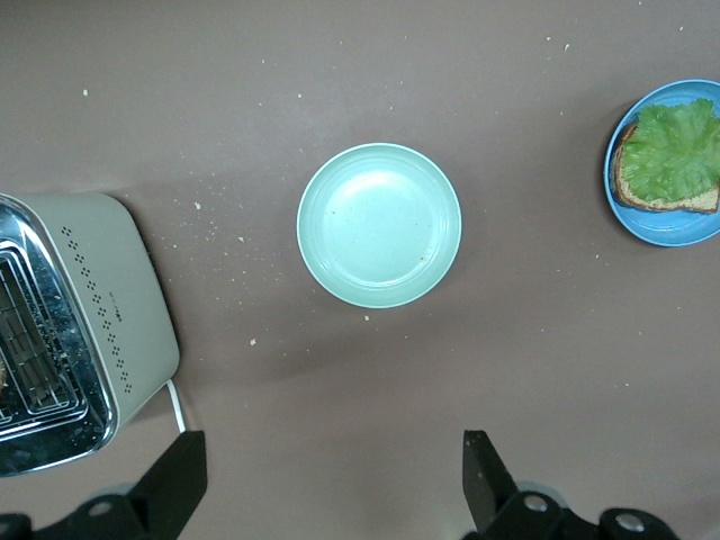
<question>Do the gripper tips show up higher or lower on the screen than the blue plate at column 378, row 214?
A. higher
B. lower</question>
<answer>B.</answer>
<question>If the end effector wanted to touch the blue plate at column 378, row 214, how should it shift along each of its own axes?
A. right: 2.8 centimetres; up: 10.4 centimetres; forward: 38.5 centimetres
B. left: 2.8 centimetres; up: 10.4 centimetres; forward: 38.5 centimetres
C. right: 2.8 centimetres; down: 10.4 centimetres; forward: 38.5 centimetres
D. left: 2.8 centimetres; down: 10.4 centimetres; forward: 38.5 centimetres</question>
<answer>A.</answer>
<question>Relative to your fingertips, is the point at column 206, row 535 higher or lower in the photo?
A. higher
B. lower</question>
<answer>B.</answer>
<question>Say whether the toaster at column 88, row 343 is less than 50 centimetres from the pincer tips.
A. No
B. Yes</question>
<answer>B.</answer>
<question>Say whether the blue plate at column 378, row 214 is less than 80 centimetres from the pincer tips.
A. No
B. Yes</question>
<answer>B.</answer>
